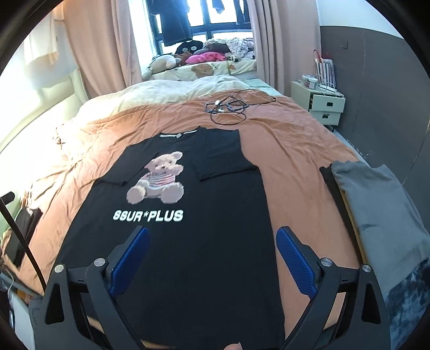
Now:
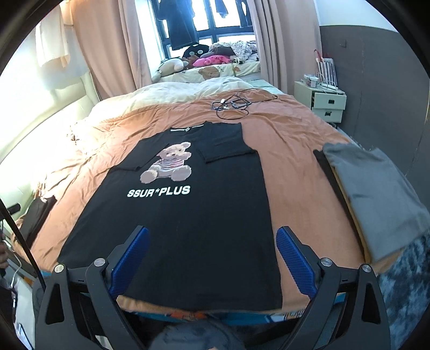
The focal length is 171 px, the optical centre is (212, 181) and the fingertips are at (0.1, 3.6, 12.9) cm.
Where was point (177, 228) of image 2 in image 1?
[171, 266]
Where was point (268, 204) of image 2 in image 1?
[272, 235]
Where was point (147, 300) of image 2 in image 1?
[146, 339]
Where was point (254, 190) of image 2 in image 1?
[257, 219]
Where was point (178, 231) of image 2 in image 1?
[173, 269]
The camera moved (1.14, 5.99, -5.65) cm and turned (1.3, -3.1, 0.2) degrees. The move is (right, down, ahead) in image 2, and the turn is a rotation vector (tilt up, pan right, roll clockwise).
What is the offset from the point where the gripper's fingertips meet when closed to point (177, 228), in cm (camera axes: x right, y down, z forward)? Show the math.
Same point in image 1: (171, 266)
Lens distortion: too large to triangulate
Depth ≈ 33.0 cm
Right of the camera ≈ -7.0 cm
Down from the camera ≈ 9.5 cm
Offset = (right, down, depth) - fingertips = (-7.0, 9.5, 33.0) - (0.1, 3.6, 12.9) = (-7.1, 5.9, 20.1) cm
Between the fingers? no
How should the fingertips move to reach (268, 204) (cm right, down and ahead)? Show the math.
Same point in image 1: (272, 235)
Lens distortion: too large to triangulate
Depth ≈ 33.9 cm
Right of the camera ≈ 11.5 cm
Down from the camera ≈ 4.7 cm
Offset = (right, down, depth) - fingertips = (11.5, 4.7, 33.9) - (0.1, 3.6, 12.9) = (11.4, 1.1, 21.0) cm
Between the fingers? no
